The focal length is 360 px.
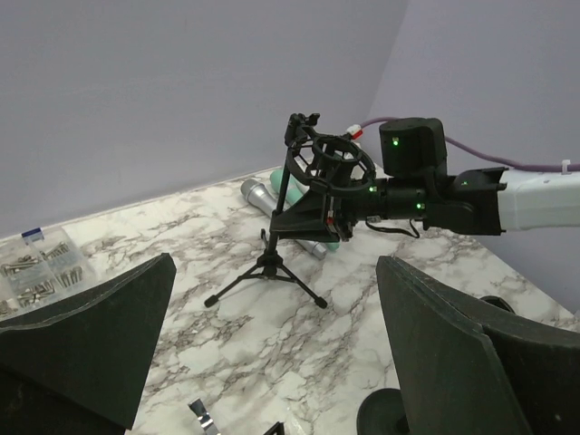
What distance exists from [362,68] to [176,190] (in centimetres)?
52.8

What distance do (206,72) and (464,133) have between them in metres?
0.578

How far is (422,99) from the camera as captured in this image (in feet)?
2.825

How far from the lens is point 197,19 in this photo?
1.824 feet

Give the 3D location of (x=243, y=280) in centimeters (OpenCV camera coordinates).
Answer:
(-8.5, 10.1, 61.2)

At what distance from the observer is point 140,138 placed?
62.8 centimetres

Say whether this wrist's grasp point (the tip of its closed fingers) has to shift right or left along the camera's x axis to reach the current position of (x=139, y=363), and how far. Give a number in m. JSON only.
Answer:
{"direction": "left", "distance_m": 0.044}

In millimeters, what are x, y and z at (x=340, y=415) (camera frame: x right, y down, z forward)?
(65, 262, 477)

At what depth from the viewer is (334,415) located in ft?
1.562

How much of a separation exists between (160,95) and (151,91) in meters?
0.018

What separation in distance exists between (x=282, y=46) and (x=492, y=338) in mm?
718

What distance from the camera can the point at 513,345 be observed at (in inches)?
2.36

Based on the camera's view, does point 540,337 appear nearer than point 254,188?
Yes

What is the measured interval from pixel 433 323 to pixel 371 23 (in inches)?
33.36

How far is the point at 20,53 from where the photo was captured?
0.453m

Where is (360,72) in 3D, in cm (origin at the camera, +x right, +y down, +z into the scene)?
(16.6, -36.7, 86.4)

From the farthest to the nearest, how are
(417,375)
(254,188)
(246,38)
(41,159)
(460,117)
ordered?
(460,117)
(254,188)
(246,38)
(41,159)
(417,375)

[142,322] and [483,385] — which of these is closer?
[483,385]

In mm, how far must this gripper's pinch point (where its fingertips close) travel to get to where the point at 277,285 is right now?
478

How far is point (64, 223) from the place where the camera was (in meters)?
0.633

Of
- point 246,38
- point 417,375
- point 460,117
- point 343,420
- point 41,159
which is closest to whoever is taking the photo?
point 417,375

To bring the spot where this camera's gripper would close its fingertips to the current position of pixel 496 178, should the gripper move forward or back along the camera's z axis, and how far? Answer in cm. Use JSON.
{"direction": "forward", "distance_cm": 22.7}

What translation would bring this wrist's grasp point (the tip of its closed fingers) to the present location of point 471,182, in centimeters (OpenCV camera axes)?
(20.0, -6.1, 23.1)

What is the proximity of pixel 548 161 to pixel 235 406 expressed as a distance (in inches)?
28.36

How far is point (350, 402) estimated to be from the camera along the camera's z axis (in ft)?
1.615

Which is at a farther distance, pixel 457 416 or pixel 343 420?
pixel 343 420

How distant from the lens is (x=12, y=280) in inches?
20.51
